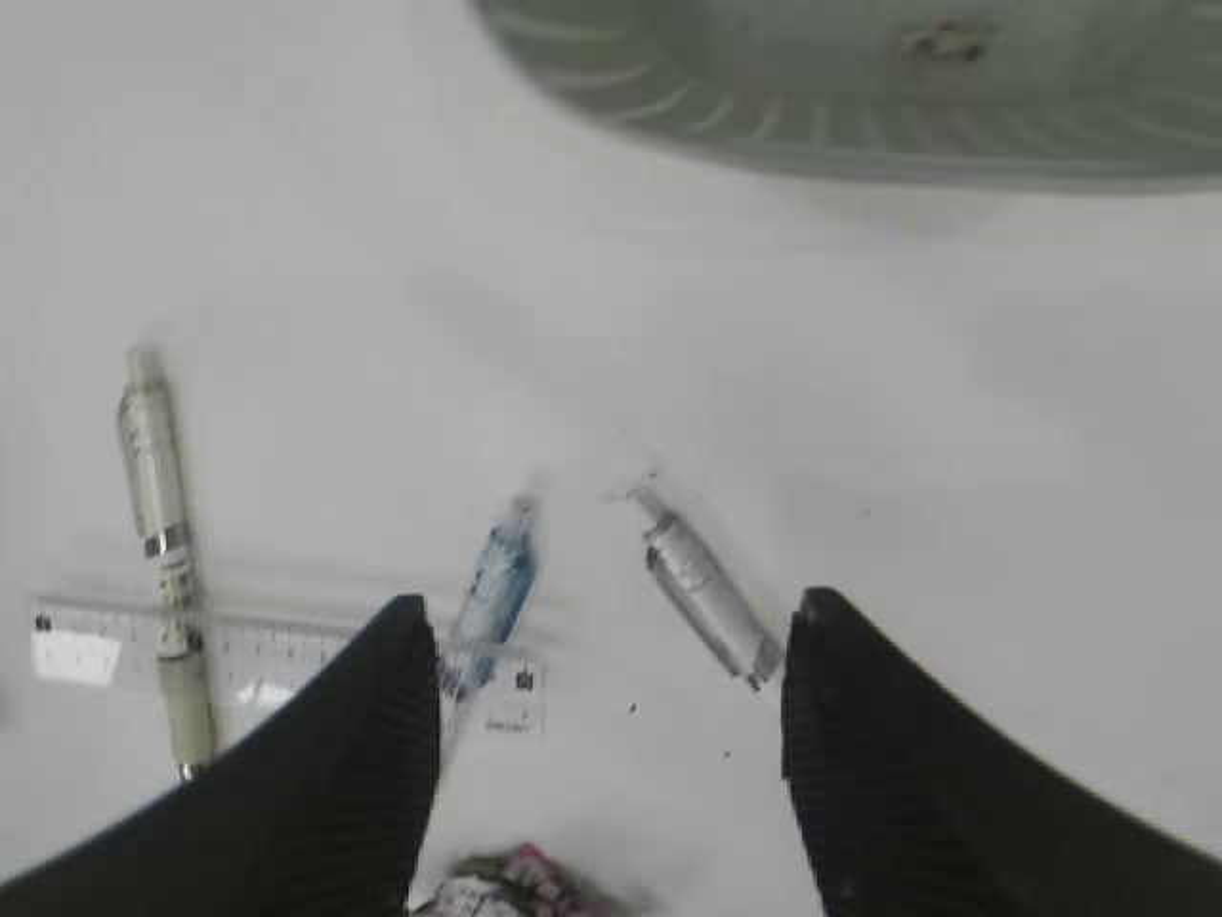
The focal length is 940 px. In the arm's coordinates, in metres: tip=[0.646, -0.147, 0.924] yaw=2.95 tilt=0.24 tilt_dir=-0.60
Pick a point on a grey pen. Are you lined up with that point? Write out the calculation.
Grey pen: pixel (146, 409)
Going straight down, the gripper lands at: (704, 361)
Error right in the image ≈ -0.155 m
Error up in the image ≈ -0.020 m
Image right, in the arm's axes = (cos(yaw), sin(yaw)) = (cos(2.95), sin(2.95)) = (-0.982, 0.190)
Image up, in the arm's axes = (-sin(yaw), cos(yaw)) = (-0.190, -0.982)
Move = error right * image right + error up * image up = -0.155 * (-0.982, 0.190) + (-0.020) * (-0.190, -0.982) = (0.156, -0.010) m
New position = tip + move = (0.646, -0.147) + (0.156, -0.010) = (0.802, -0.157) m
Distance to move = sqrt(0.156^2 + (-0.010)^2) = 0.156 m
Lined up (within 0.02 m)? 0.156 >= 0.02, so no
